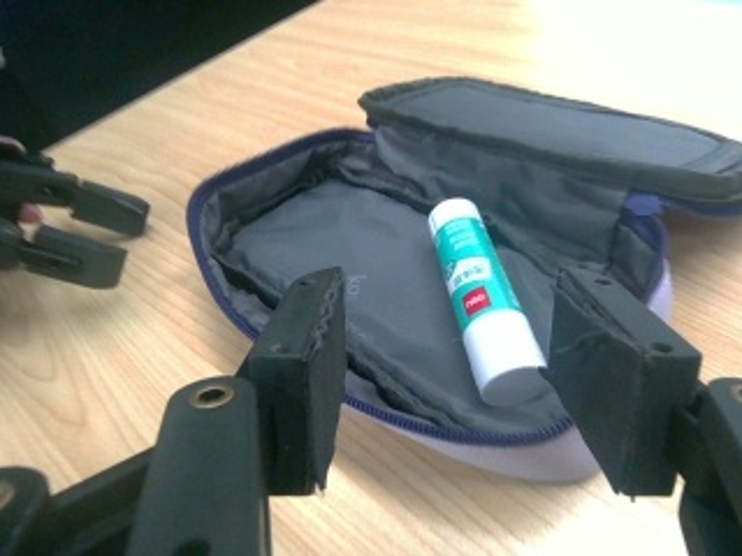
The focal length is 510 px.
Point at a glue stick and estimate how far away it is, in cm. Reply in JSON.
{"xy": [504, 355], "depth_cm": 17.3}
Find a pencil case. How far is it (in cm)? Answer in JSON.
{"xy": [569, 167], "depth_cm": 22.0}
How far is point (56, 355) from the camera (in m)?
0.256
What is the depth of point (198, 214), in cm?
24.6
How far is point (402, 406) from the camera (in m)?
0.188
